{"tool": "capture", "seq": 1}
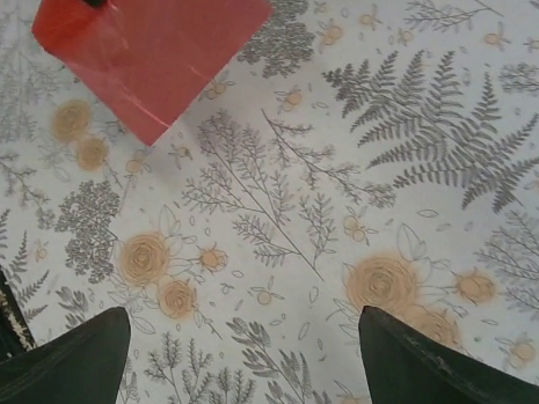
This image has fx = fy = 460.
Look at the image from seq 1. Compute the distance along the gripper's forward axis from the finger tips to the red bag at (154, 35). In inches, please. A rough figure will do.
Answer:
6 inches from the fingertips.
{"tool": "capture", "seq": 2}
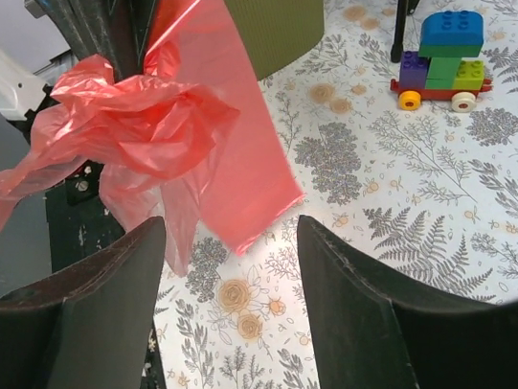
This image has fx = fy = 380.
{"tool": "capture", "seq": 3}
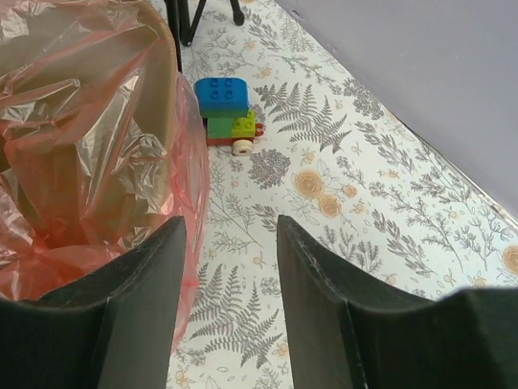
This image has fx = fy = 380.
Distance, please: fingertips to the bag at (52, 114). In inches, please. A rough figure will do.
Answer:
The fingertips are 6 inches from the bag at (52, 114).
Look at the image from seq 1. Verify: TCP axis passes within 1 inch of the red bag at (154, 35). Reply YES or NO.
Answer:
NO
